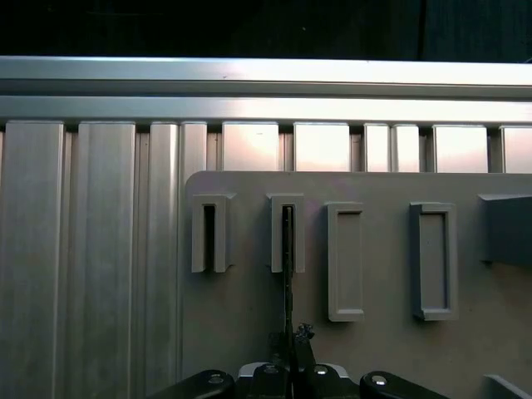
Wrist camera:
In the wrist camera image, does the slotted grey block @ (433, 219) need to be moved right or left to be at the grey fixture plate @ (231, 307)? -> Left.
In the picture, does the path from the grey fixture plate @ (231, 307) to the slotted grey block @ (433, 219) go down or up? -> Up.
